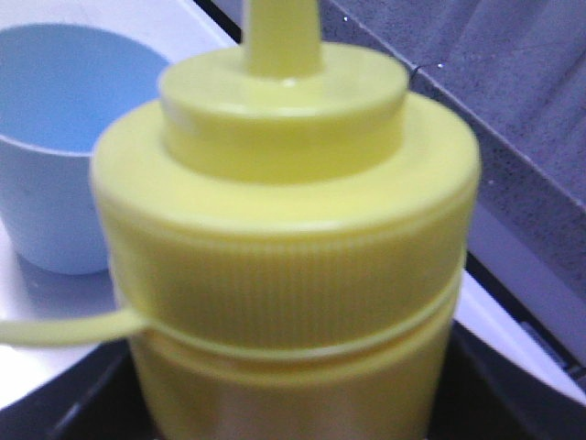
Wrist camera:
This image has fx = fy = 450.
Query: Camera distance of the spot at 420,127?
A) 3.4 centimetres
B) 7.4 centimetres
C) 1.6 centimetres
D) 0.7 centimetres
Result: B
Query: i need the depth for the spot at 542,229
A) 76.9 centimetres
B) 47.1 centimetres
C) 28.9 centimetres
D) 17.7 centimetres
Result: C
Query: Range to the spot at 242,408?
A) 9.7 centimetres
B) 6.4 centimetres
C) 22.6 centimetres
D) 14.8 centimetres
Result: B
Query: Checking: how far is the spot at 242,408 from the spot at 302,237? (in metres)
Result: 0.029 metres
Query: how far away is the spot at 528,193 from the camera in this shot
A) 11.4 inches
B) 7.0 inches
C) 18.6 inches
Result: A
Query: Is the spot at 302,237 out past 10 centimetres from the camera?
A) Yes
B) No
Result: B
